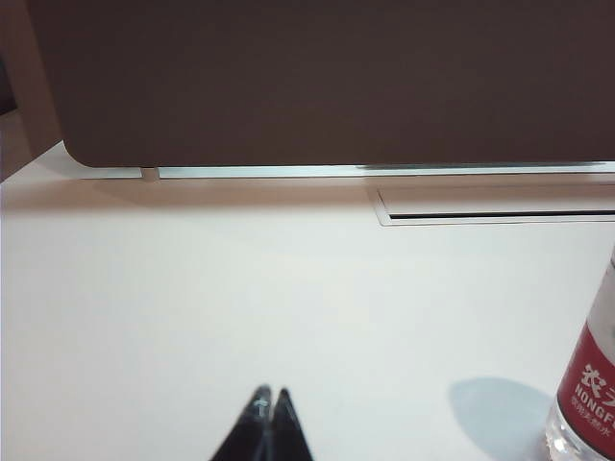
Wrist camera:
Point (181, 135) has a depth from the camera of 23 inches.
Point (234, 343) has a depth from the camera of 13 inches.
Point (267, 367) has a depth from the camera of 12 inches.
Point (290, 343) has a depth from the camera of 13 inches.
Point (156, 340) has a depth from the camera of 13 inches.
